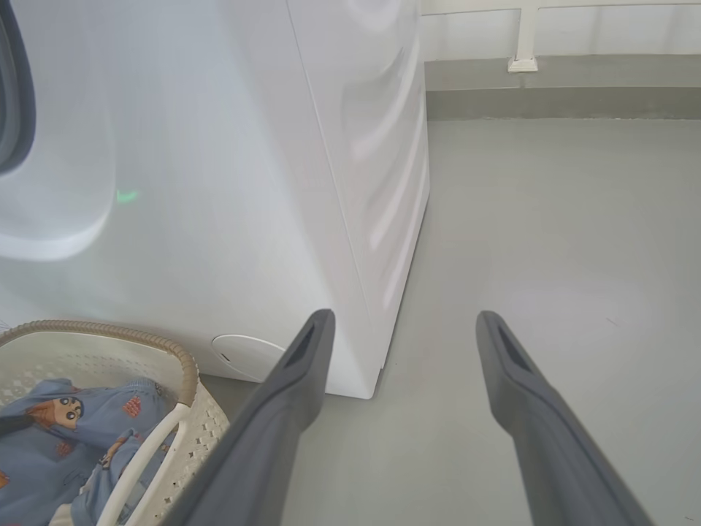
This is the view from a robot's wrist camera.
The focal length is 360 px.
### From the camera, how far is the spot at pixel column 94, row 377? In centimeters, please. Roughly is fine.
Approx. 47cm

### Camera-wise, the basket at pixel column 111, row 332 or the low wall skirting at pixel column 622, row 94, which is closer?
The basket

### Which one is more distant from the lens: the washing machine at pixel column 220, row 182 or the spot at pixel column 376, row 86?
The spot at pixel column 376, row 86

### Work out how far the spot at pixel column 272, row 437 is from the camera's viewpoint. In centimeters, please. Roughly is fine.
Approx. 7cm

